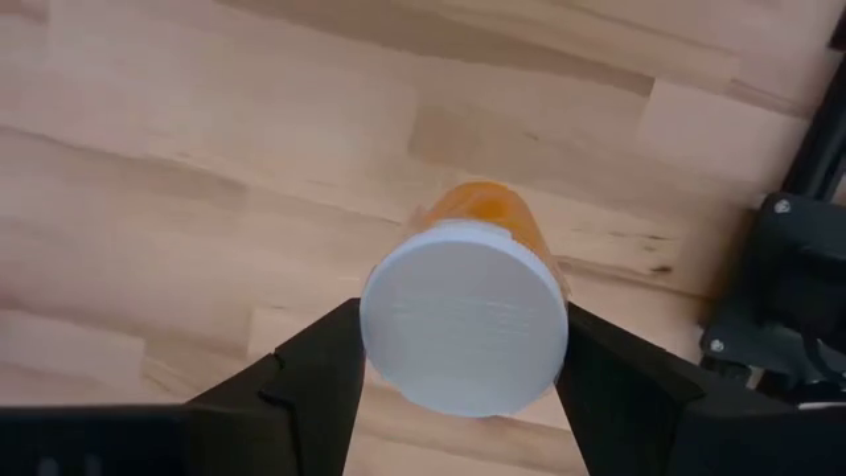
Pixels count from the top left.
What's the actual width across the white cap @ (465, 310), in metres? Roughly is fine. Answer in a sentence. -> The width across the white cap @ (465, 310) works out to 0.04 metres.
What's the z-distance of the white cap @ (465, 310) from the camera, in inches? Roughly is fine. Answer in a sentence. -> The white cap @ (465, 310) lies at roughly 3 inches from the camera.
